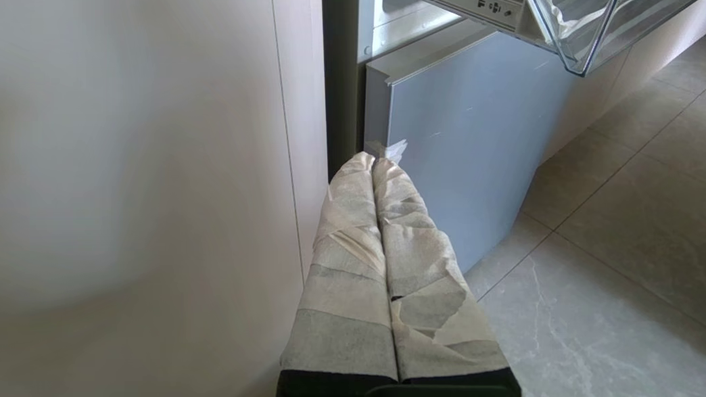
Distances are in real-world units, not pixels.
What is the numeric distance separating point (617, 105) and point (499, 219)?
3.534 feet

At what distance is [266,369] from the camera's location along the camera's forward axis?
894mm

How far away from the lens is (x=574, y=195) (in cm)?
148.8

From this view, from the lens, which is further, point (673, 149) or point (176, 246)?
point (673, 149)

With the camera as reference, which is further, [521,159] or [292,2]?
[521,159]

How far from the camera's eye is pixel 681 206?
1.477 m

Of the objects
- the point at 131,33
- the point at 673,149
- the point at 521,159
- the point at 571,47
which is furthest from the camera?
the point at 673,149

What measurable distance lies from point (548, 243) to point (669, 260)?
0.342 m

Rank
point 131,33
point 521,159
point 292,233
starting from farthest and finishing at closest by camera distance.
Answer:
point 521,159 > point 292,233 > point 131,33

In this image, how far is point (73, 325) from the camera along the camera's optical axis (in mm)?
476

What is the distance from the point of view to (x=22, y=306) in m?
0.417

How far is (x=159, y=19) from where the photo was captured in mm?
371

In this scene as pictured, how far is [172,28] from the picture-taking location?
384 millimetres

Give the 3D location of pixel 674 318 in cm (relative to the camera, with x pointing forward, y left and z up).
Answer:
(119.4, -84.0, -31.4)

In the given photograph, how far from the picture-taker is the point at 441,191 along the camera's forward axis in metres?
0.800

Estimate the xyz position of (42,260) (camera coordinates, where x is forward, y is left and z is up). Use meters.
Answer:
(0.407, 0.298, -0.059)

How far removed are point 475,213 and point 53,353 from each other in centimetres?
80.7

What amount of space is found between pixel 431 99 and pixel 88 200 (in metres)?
0.432

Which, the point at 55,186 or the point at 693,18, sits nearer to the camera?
the point at 55,186

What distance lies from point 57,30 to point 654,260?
1.514m

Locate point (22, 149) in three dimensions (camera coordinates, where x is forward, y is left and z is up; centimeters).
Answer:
(34.5, 26.9, 4.0)

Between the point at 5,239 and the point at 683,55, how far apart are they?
104.31 inches

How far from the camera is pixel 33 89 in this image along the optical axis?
1.079ft
